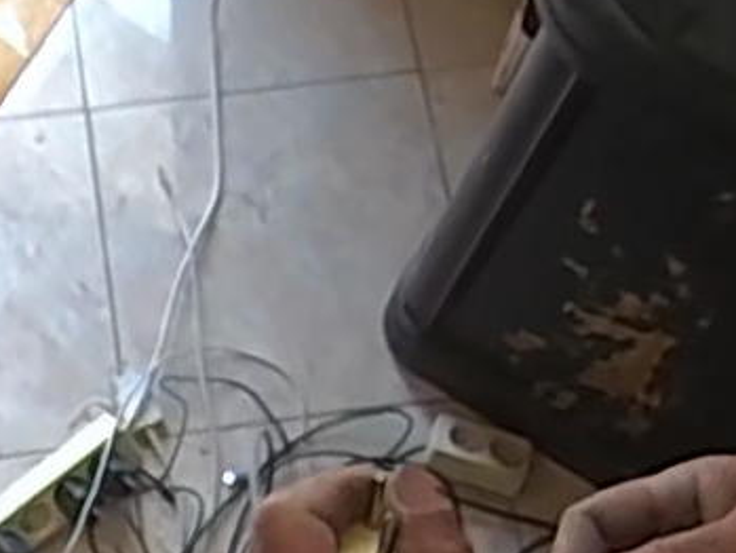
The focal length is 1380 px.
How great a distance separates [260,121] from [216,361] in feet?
1.033

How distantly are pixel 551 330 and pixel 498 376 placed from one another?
6.04 inches

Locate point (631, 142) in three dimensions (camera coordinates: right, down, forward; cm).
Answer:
(17.2, -8.8, 94.0)

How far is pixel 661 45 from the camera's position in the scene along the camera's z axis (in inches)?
31.86

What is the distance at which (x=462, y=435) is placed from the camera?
1514mm

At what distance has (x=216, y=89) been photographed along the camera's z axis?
5.548ft

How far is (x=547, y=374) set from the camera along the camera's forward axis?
4.639ft

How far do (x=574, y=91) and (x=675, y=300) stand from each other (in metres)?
0.270

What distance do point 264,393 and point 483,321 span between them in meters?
0.306

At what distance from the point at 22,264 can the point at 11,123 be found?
20.2 cm

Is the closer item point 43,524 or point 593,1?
point 593,1

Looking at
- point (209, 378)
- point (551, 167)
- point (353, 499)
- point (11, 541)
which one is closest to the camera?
point (353, 499)

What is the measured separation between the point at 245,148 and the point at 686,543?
1260mm

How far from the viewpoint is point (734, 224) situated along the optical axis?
3.215 feet

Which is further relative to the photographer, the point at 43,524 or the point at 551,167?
the point at 43,524

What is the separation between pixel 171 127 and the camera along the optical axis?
1.666 m

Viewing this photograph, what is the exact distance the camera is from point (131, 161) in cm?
164.8

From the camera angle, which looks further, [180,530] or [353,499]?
[180,530]

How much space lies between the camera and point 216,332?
156.5 cm

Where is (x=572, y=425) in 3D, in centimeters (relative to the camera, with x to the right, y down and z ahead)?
(21.2, 15.6, 147.6)

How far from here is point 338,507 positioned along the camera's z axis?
0.414 m

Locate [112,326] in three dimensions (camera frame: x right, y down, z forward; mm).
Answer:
(-289, 56, 1541)

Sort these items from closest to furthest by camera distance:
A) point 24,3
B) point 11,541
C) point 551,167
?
point 551,167 < point 11,541 < point 24,3
